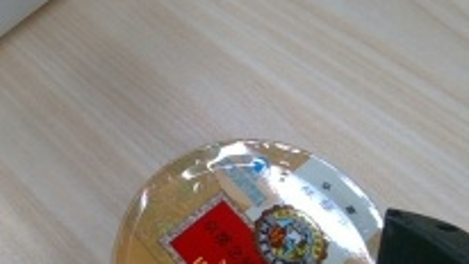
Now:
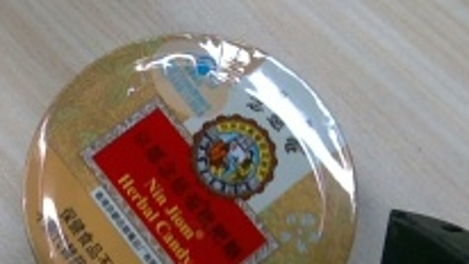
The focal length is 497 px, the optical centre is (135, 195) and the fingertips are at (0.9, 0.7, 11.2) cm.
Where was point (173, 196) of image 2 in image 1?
out of view
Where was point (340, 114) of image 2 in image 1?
[376, 202]
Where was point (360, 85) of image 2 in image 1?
[389, 177]
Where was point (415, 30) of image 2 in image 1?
[430, 130]
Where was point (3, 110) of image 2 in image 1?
[81, 208]
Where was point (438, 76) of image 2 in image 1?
[456, 167]
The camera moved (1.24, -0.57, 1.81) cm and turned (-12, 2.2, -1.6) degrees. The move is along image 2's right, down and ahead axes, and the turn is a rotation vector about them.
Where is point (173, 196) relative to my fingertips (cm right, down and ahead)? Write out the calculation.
Same point in image 1: out of view, so can't triangulate
Estimated depth ≈ 9.8 cm
Right of the camera = (x - centre x) × depth / focal length = (173 - 135) × 9.8 / 497 = 0.7 cm
Down from the camera = (y - centre y) × depth / focal length = (196 - 195) × 9.8 / 497 = 0.0 cm
From the fingertips = (right, down, depth) - fingertips = (0.7, 0.0, 9.8) - (0.9, 0.7, 11.2) = (-0.2, -0.7, -1.4) cm
Between the fingers? maybe
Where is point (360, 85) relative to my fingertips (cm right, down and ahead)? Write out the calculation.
Same point in image 1: (389, 177)
Lens distortion: small
With the camera's turn undone = (389, 177) rotated by (12, -2.2, 1.6) degrees = (374, 79)
Parallax in x = 374 - 360 = 14 px
Pixels from centre = 374 - 135 = 239 px
Depth = (focal length × move right - pixels from centre × move ahead) / parallax = (497 × 1.24 - 239 × 1.81) / 14 = (616.28 - 432.59) / 14 = 183.69 / 14 = 13.1 cm
Right of the camera = (x - centre x) × depth / focal length = (360 - 135) × 13.1 / 497 = 5.9 cm
Down from the camera = (y - centre y) × depth / focal length = (85 - 195) × 13.1 / 497 = -2.9 cm
From the fingertips = (right, down, depth) - fingertips = (5.9, -2.9, 13.1) - (0.9, 0.7, 11.2) = (5.0, -3.6, 1.9) cm
Between the fingers? no
